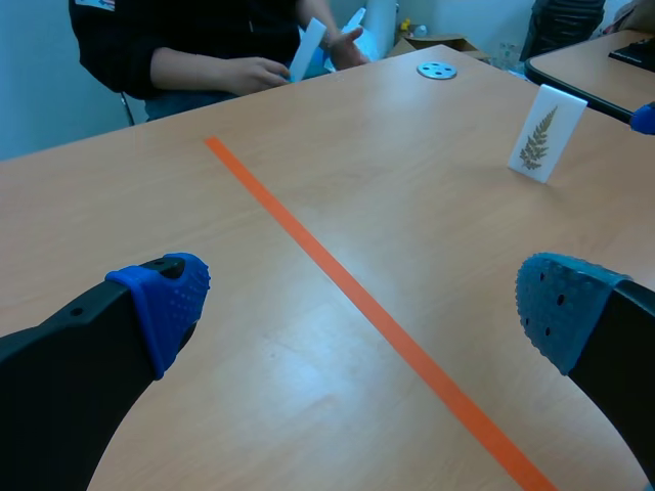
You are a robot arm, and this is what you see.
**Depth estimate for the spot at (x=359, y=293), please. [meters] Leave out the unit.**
0.396

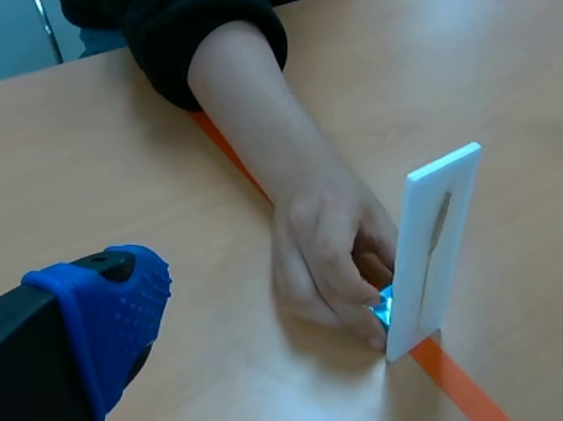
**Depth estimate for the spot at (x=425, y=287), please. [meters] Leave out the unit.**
0.322

